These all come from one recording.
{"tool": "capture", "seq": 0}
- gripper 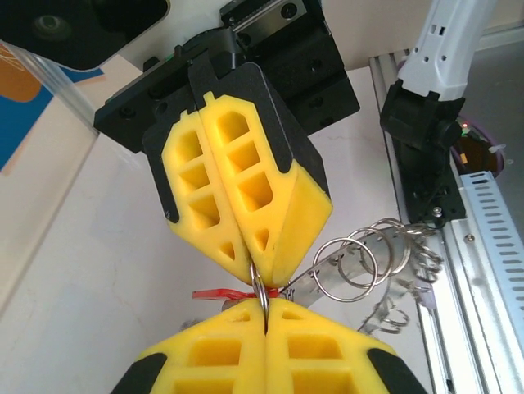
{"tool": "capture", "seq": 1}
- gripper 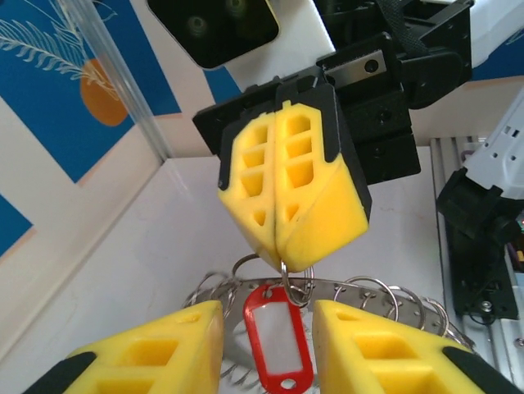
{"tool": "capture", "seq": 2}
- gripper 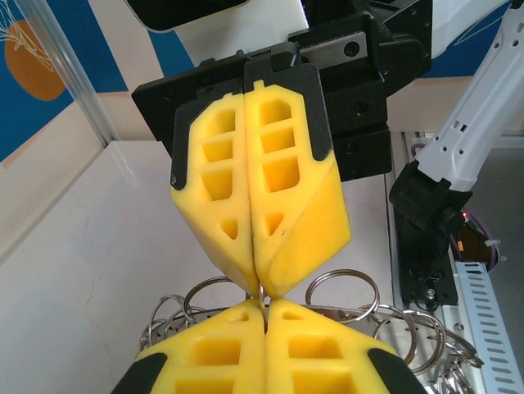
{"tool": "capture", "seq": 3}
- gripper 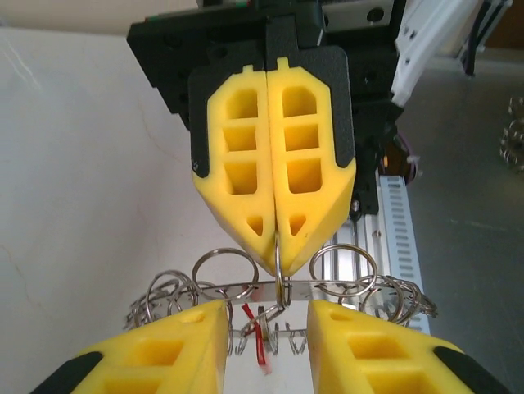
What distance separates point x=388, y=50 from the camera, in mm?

The camera is 127 millimeters from point x=388, y=50.

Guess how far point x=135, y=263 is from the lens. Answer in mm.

About 424 millimeters.

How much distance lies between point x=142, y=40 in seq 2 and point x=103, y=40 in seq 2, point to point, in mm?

It comes to 96 millimeters.

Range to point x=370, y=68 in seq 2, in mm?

Looks like 130 millimeters.

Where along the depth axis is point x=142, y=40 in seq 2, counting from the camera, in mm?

Around 703 millimeters.

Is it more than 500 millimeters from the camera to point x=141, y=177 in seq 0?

yes

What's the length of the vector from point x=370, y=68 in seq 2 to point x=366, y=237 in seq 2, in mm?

438 millimeters or so.

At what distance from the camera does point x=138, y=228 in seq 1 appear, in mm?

It's 760 millimeters away.

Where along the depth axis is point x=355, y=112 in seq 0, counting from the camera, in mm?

The camera is 154 millimeters from point x=355, y=112 in seq 0.

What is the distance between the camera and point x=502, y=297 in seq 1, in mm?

That's 420 millimeters.

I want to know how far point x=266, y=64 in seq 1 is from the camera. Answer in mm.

159 millimeters, roughly.

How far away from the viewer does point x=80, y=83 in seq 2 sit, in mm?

About 795 millimeters from the camera.

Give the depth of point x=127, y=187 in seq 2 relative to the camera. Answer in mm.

Depth: 730 millimeters.

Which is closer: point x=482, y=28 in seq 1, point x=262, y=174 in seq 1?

Point x=262, y=174 in seq 1 is closer to the camera.

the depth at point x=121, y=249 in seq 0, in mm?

Roughly 595 millimeters from the viewpoint.

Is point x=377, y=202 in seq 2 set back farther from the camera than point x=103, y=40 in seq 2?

no

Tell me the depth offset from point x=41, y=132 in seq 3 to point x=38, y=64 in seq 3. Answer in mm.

Looks like 91 millimeters.

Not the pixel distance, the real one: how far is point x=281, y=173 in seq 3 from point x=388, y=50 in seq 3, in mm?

Estimated: 74 millimeters.

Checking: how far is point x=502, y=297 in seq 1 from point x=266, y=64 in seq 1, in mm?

Roughly 454 millimeters.

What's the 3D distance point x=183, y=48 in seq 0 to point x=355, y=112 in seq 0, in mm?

Best guess: 82 millimeters.

